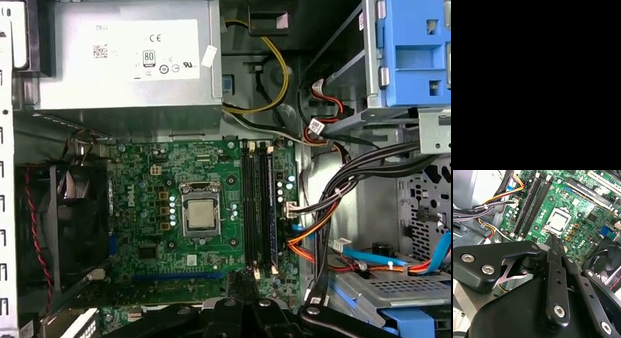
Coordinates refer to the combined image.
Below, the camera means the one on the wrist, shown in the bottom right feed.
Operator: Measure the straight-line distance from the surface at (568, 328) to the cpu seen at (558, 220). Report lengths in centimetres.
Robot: approximately 27.6 centimetres
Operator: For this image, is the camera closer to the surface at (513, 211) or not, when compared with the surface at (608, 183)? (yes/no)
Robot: no
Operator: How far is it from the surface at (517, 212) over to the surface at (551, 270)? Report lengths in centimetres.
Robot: approximately 25.5 centimetres
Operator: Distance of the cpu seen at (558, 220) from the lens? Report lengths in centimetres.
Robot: approximately 31.5 centimetres
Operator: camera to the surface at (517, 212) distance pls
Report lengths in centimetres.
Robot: approximately 31.7 centimetres
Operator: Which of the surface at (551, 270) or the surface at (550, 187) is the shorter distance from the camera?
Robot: the surface at (551, 270)
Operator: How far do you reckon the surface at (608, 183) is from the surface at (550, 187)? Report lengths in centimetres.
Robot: approximately 11.4 centimetres
